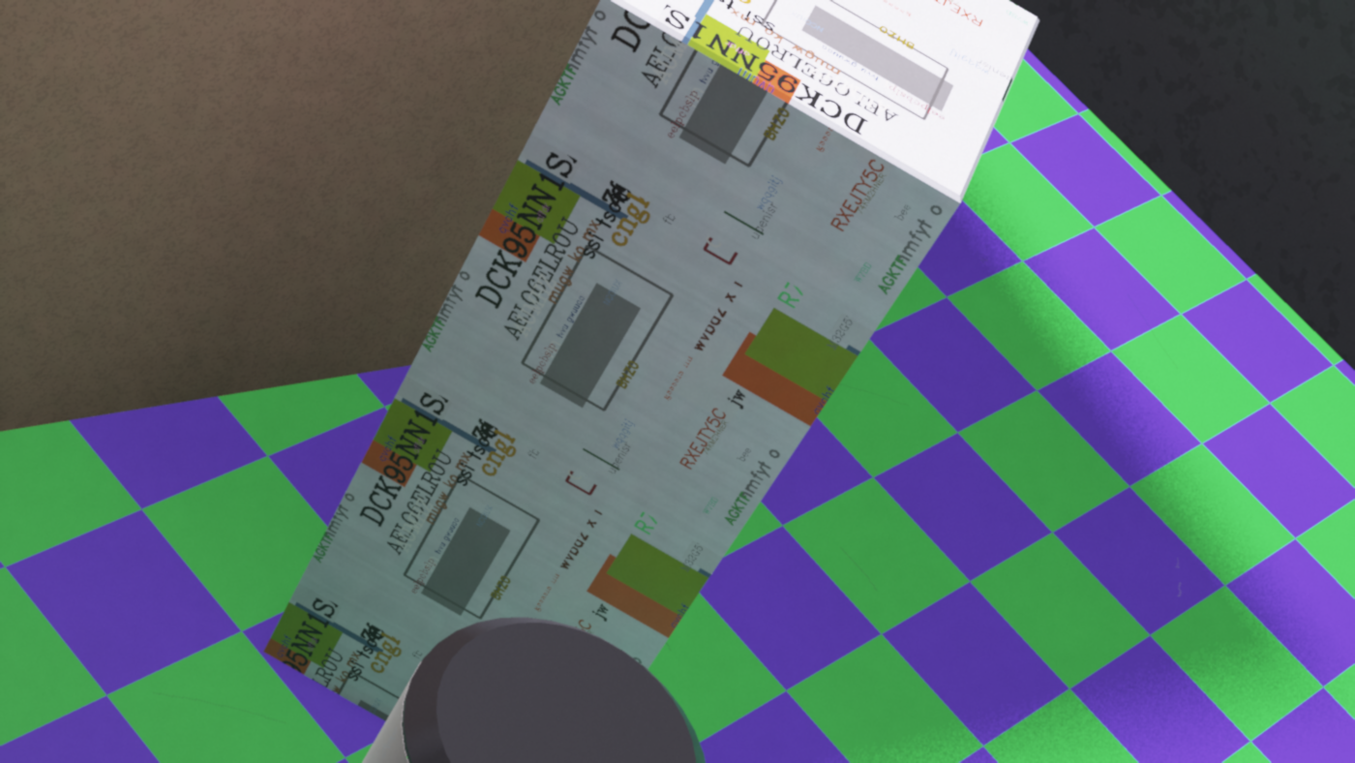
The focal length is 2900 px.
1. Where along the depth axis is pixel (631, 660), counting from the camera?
48.2 centimetres
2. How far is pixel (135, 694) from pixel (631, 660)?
16.3 centimetres
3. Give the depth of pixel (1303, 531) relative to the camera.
80.1 centimetres
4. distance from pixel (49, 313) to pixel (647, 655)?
14.6 centimetres
